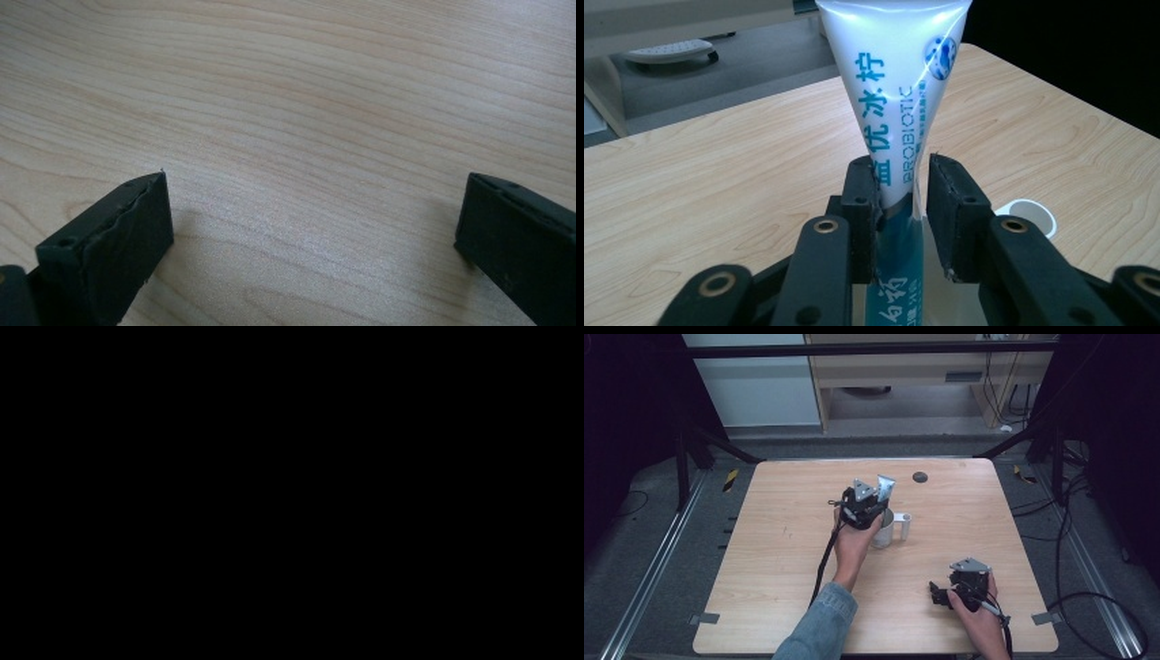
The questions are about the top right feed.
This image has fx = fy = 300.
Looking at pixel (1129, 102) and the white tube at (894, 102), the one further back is pixel (1129, 102).
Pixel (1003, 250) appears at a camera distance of 6 cm.
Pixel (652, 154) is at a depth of 29 cm.
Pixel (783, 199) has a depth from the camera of 26 cm.
